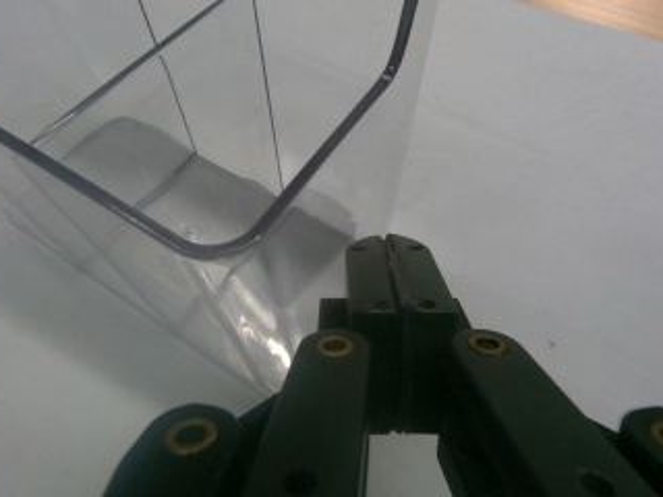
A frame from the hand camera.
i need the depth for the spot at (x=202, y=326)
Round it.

~0.14 m

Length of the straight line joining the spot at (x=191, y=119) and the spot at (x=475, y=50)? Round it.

~0.14 m

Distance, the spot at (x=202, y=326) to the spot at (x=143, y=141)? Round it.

~0.10 m

